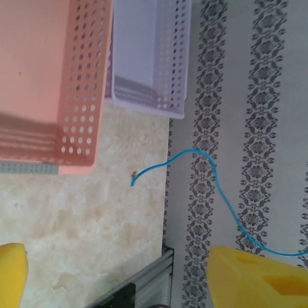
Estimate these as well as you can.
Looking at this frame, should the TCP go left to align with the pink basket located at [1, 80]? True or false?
True
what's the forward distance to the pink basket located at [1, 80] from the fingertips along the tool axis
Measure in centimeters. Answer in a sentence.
The forward distance from the fingertips along the approach axis to the pink basket located at [1, 80] is 26.0 centimetres.
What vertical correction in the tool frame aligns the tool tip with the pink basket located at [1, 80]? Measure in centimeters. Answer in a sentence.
Measured in the wrist cam image, the pink basket located at [1, 80]'s vertical distance from the end effector's aim line is 2.2 centimetres up.
